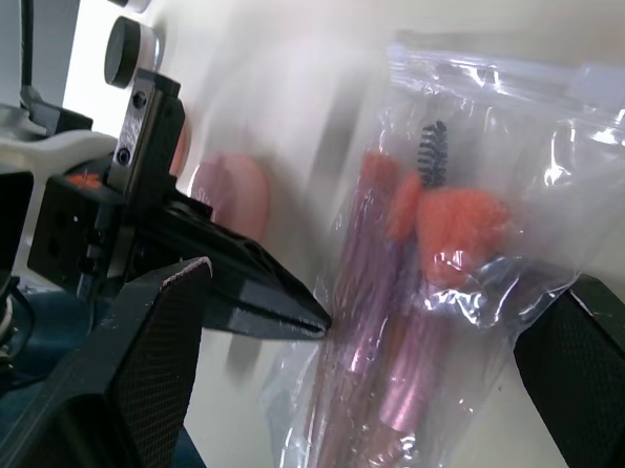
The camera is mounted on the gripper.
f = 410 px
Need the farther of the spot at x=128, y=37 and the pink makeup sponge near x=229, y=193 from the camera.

The spot at x=128, y=37.

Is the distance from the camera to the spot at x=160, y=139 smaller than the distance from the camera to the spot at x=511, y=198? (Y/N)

N.

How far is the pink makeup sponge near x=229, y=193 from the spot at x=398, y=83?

Around 9.2 centimetres.

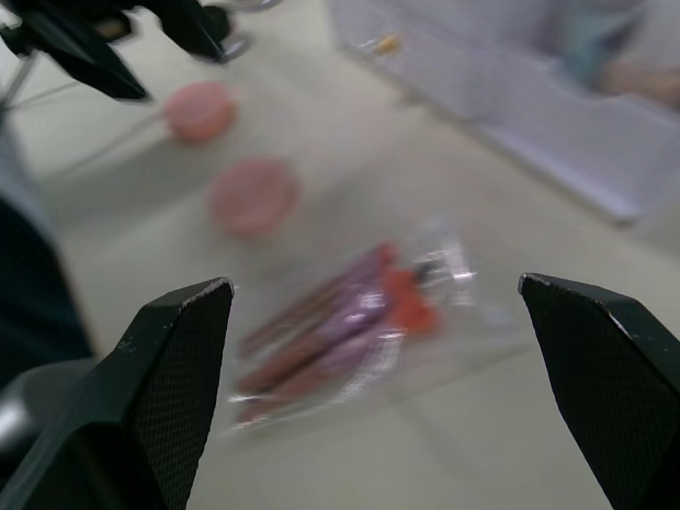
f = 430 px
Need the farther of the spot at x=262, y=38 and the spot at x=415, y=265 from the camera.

The spot at x=262, y=38.

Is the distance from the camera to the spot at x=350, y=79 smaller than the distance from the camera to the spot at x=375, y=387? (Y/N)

N.

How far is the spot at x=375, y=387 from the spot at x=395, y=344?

Around 2.3 centimetres.

